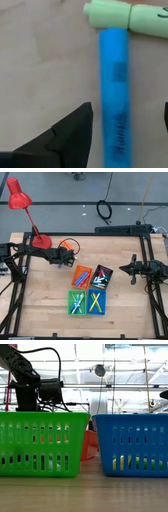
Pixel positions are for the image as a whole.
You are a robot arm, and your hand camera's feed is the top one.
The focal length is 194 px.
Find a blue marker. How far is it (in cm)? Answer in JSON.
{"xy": [113, 85], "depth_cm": 11.0}
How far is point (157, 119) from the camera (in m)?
0.123
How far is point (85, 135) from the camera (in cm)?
8.8
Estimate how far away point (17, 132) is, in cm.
13.2
